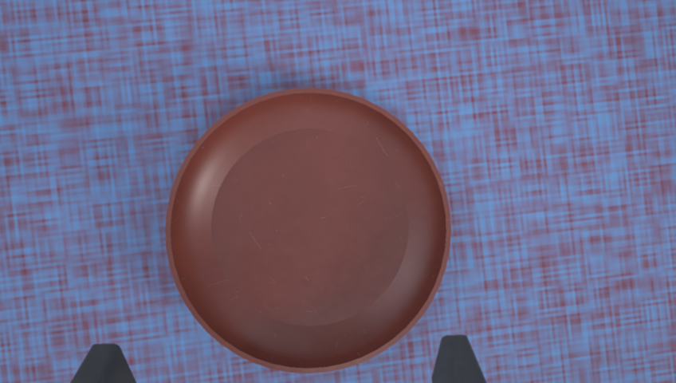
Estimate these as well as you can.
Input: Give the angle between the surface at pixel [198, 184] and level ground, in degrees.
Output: 45 deg.
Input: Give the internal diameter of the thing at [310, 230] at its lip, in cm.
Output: 10.7 centimetres.
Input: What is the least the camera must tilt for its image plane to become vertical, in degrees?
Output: 87 deg.
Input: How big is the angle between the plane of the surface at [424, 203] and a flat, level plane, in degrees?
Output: 43 deg.
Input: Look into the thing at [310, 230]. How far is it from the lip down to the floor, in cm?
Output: 1.5 centimetres.
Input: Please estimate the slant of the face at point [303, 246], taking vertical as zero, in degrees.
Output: 90 deg.
